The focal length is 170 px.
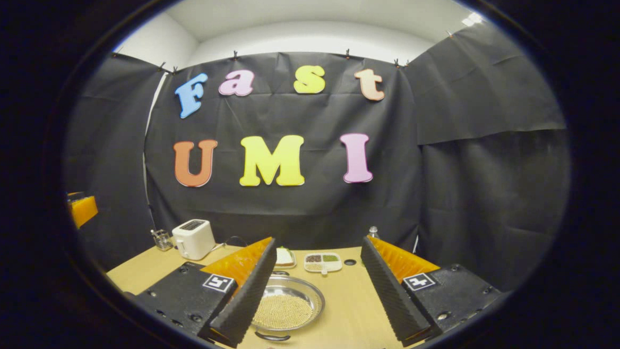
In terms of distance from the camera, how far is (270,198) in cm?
91.4

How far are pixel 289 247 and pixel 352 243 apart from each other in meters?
0.376

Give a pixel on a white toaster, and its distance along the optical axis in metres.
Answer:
(194,238), 0.559 metres

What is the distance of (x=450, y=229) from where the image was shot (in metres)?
0.598

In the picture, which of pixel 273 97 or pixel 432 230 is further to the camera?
pixel 273 97

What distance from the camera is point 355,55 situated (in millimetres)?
1024

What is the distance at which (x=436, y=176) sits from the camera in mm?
763

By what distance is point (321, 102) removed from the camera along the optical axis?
0.963 metres

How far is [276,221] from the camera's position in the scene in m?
0.904

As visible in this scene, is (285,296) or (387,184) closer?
(285,296)

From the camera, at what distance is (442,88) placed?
0.664 meters

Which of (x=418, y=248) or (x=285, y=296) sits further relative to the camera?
(x=418, y=248)

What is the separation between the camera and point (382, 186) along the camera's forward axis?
3.058 ft

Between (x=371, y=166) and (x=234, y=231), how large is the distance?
3.004ft

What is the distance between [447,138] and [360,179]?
581 millimetres

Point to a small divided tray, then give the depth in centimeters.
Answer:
(322, 261), 64.4 centimeters

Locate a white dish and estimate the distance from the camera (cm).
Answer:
(284, 257), 65.4 cm

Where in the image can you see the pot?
(287, 308)

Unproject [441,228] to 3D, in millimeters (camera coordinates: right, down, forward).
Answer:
(696, 327, 663)

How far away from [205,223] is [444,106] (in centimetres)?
148.4

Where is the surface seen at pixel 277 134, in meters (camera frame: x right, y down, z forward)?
(-0.191, -0.262, 0.952)

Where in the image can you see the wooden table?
(346, 303)
